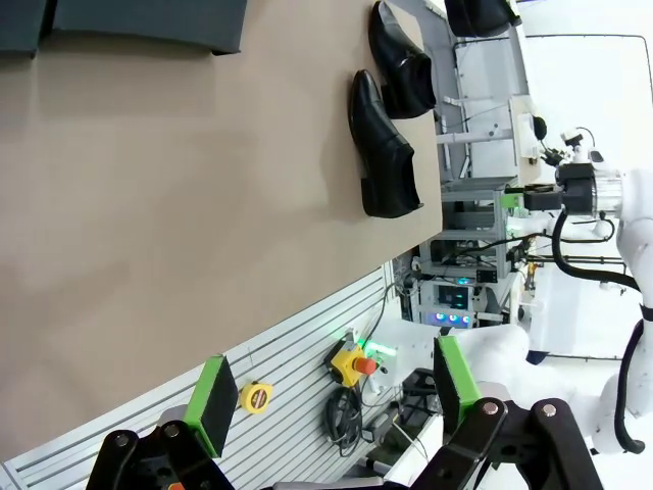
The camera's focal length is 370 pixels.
[request] Of the spot at pixel x=559, y=461 and the spot at pixel x=484, y=274, which is a longer way from the camera? Format: JSON
[reply] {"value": "spot at pixel x=484, y=274"}
[request] Of the spot at pixel x=402, y=295 and the spot at pixel x=66, y=430, which is a longer way from the camera? Format: JSON
[reply] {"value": "spot at pixel x=402, y=295"}
[request] Of the spot at pixel x=362, y=442 and the spot at pixel x=14, y=283, which is a longer way from the camera? Format: JSON
[reply] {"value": "spot at pixel x=362, y=442"}
